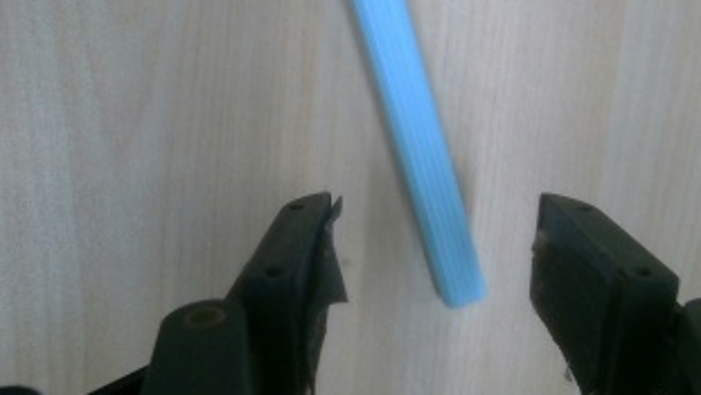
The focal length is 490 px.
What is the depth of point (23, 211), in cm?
12.8
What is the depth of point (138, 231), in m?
0.133
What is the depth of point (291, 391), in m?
0.071
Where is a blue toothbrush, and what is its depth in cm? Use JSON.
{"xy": [409, 116], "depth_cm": 12.8}
